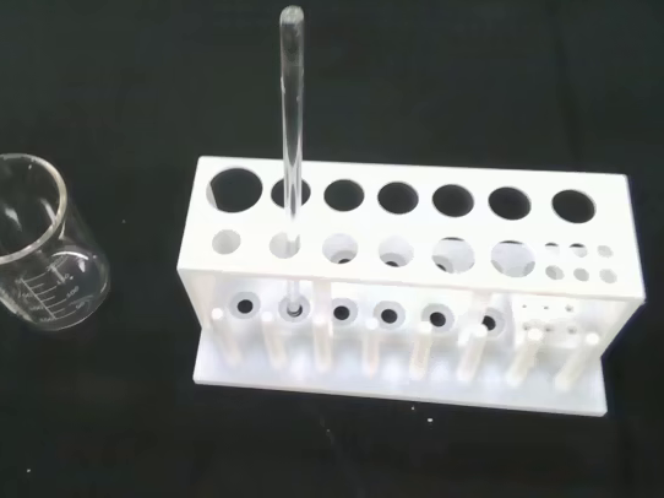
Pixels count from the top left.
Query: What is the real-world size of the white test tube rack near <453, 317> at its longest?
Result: 224 mm
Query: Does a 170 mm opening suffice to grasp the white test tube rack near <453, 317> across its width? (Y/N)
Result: Y
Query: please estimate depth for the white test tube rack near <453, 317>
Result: 444 mm
